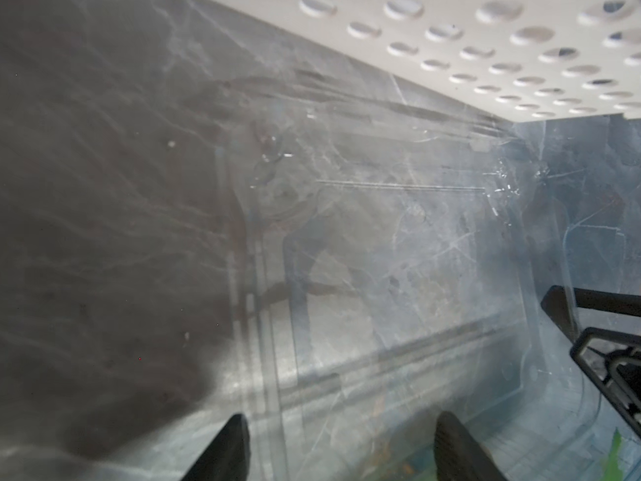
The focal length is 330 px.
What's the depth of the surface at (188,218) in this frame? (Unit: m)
Roughly 0.099 meters.
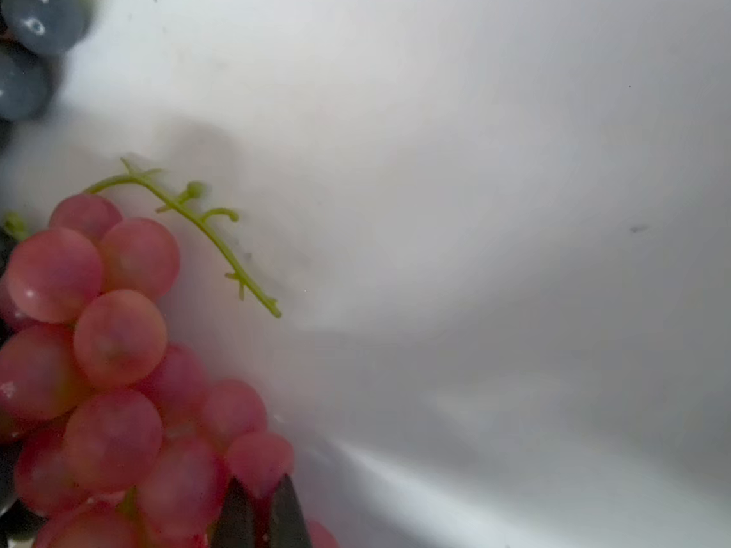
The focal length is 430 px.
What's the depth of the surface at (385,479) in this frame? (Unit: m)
Roughly 0.112 meters.
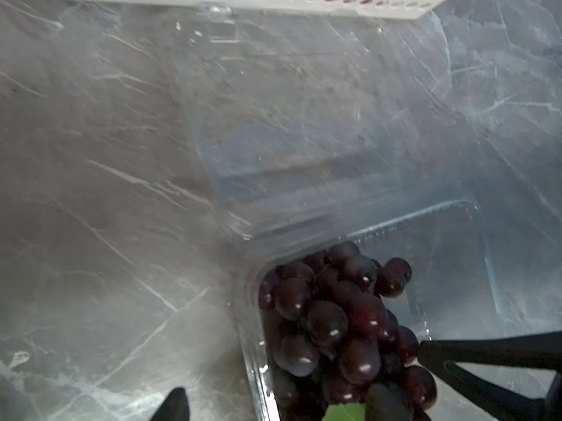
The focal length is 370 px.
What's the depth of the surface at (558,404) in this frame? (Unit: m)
Roughly 0.172 meters.
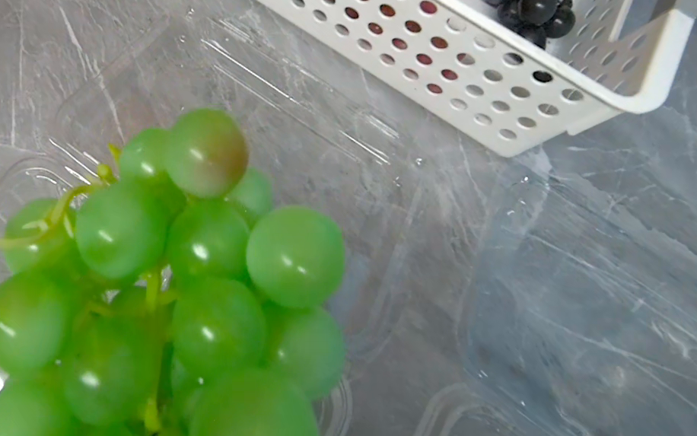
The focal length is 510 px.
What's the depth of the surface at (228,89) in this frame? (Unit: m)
Roughly 0.295 meters.
